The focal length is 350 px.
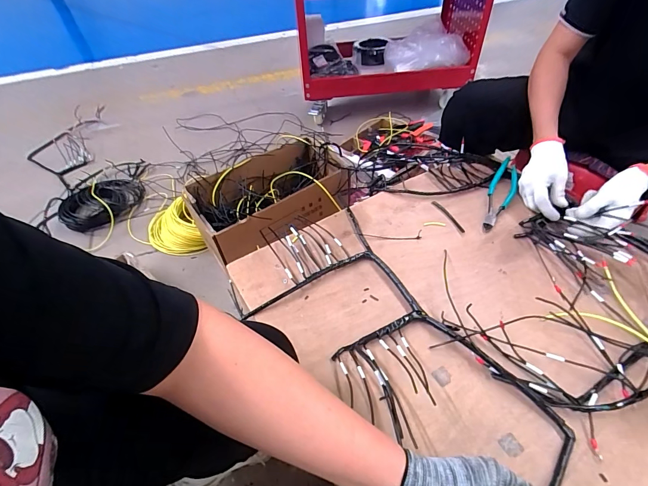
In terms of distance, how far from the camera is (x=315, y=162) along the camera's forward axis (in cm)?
96.8

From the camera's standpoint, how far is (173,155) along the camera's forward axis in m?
1.38

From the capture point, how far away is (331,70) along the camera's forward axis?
1334 mm

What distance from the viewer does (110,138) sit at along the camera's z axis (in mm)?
1453

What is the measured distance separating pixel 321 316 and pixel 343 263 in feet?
0.35

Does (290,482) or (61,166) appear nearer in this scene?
(290,482)

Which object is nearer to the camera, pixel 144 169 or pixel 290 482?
pixel 290 482

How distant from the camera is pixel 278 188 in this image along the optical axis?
1.03 meters

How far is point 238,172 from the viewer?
933 millimetres

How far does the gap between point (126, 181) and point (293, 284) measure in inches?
37.18

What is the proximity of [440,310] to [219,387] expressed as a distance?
0.38 metres

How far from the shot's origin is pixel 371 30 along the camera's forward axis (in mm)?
2205

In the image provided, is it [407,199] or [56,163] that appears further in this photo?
[56,163]

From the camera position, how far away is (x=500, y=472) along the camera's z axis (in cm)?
30.3

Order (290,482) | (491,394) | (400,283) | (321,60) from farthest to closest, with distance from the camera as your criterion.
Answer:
1. (321,60)
2. (290,482)
3. (400,283)
4. (491,394)

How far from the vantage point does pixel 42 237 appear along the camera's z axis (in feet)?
0.77

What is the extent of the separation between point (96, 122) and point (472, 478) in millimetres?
1779

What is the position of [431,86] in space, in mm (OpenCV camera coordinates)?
(436, -631, 1403)

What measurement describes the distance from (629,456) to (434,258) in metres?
0.35

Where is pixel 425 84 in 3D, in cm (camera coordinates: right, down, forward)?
(40.5, -63.1, 138.1)

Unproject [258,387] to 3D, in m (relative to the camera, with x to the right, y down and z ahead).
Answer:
(-0.055, 0.121, 0.290)

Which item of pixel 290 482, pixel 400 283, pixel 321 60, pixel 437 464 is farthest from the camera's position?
pixel 321 60

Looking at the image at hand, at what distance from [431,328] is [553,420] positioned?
182 mm
